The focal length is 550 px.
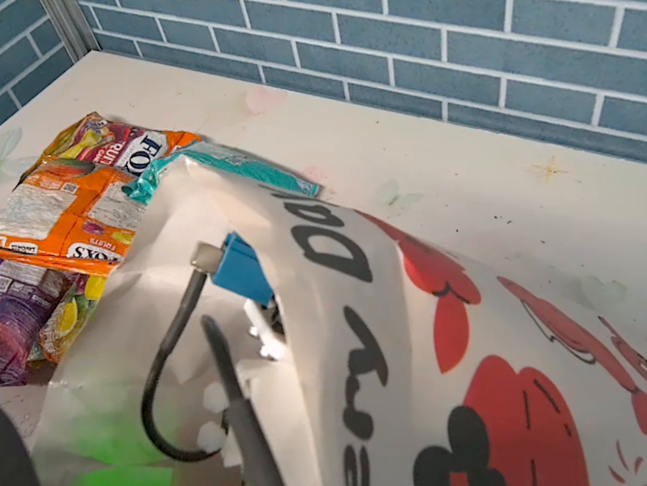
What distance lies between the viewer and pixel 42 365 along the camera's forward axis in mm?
469

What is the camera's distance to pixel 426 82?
1.947ft

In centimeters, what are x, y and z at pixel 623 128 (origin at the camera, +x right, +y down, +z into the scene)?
(28.5, -10.2, 51.4)

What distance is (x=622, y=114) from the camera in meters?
0.505

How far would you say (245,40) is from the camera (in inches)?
26.97

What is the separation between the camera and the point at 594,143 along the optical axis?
0.540 meters

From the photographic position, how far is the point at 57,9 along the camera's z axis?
2.593ft

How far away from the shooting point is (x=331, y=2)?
0.585m

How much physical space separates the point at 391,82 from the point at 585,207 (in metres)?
0.246

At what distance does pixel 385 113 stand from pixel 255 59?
0.190 m

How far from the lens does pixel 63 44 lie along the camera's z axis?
0.829 meters

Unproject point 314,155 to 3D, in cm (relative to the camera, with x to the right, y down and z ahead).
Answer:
(-0.7, -8.6, 58.9)

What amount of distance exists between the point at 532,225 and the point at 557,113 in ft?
0.413

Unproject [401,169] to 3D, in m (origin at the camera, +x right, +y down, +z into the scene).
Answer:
(0.081, -0.069, 0.558)

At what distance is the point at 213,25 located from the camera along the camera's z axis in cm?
69.2

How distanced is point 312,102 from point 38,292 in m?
0.344

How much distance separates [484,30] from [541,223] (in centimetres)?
18.0

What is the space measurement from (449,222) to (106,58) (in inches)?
21.87
